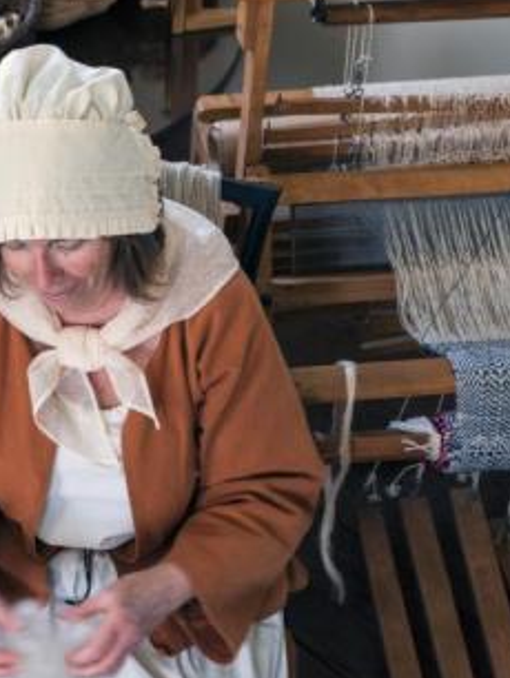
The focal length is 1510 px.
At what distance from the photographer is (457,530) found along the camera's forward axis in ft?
9.23

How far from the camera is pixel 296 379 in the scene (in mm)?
2078

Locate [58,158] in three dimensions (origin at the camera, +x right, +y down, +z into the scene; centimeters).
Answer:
(-20, -19, 159)

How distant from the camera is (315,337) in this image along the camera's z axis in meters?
3.26

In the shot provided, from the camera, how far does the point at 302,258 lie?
89.3 inches

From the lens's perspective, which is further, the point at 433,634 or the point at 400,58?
the point at 400,58

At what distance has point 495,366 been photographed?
208cm

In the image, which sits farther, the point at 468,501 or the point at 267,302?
the point at 468,501

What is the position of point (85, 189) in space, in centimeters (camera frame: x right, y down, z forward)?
(-18, -16, 160)

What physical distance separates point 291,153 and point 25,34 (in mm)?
664

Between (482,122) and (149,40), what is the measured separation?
85 cm

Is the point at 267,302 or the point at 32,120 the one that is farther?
the point at 267,302

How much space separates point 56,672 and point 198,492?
30 centimetres

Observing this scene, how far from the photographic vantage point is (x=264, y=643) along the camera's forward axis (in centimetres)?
198

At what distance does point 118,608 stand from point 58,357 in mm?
306

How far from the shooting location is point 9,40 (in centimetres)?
254

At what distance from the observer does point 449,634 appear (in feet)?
8.53

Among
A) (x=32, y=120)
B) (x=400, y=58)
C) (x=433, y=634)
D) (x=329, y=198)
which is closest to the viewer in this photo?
(x=32, y=120)

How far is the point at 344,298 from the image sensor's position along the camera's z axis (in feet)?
7.29

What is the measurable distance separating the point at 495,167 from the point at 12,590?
88 cm

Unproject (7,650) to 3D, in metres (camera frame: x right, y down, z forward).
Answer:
(-0.31, 0.39, 1.89)

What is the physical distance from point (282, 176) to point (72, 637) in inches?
26.5

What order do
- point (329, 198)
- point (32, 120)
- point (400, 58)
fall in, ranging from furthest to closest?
point (400, 58) → point (329, 198) → point (32, 120)
